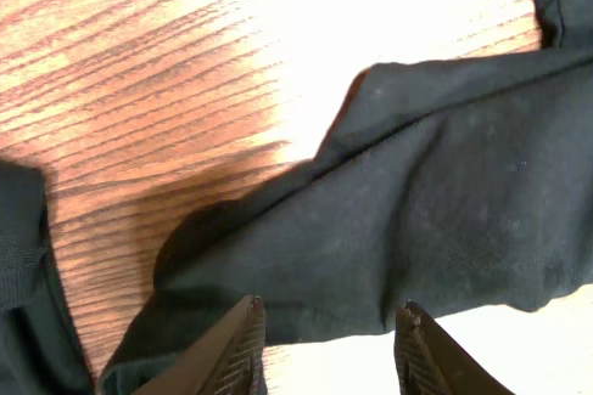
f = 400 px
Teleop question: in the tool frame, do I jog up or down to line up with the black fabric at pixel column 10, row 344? Down.
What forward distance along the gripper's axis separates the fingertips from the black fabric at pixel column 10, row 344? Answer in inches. 1.8 in.
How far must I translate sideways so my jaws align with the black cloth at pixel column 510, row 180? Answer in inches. 3.0 in to the right.
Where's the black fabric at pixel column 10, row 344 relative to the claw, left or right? Left.
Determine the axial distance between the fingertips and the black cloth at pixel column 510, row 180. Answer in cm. 8.1 cm.
